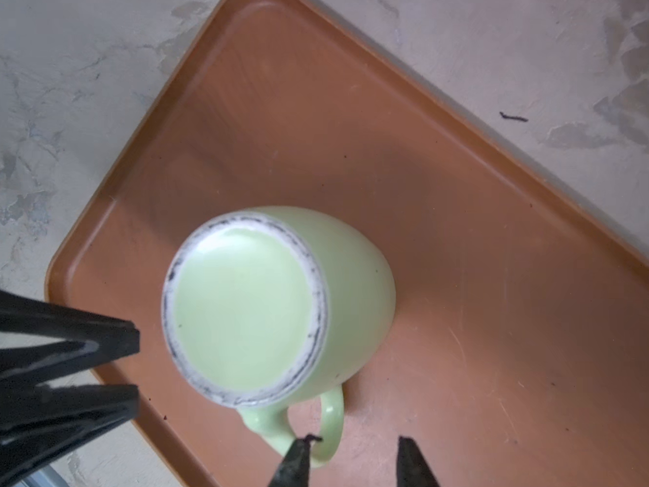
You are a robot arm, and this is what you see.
Prompt: If the photo is rotated 90 degrees clockwise, which ends up farther right: the handle near (269, 422) or the pale green ceramic mug near (279, 305)? Format: JSON
Response: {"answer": "the pale green ceramic mug"}

Prompt: Which direction of camera yaw, right or left, would take the orange tray near (597, 414) farther from the middle of the image? Format: JSON
Response: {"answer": "left"}

